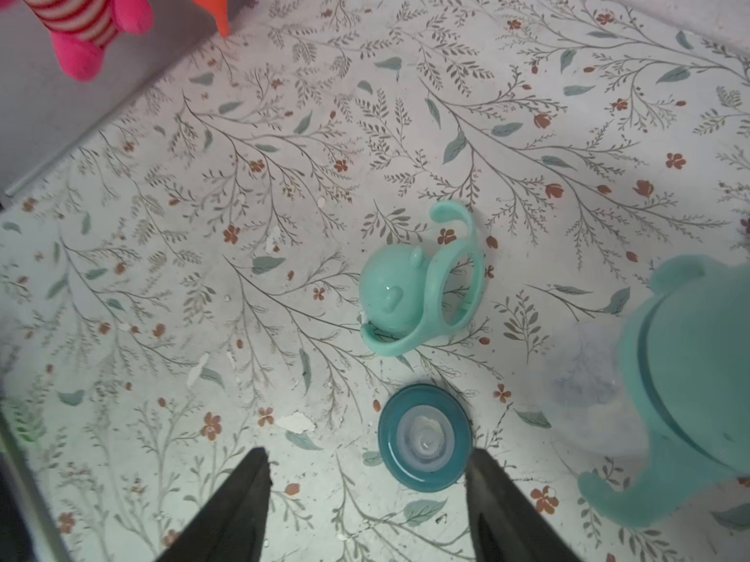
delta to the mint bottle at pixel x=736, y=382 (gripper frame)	right: 112 millimeters; up: 18 millimeters; forward: 15 millimeters
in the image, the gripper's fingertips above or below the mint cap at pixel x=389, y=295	below
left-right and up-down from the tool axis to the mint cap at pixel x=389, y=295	right: 14 millimeters; down: 25 millimeters
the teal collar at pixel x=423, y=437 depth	218 millimeters
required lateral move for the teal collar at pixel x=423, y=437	right
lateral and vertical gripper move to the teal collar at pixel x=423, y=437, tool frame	right: 36 millimeters; down: 95 millimeters
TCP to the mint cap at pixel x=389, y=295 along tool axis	146 millimeters
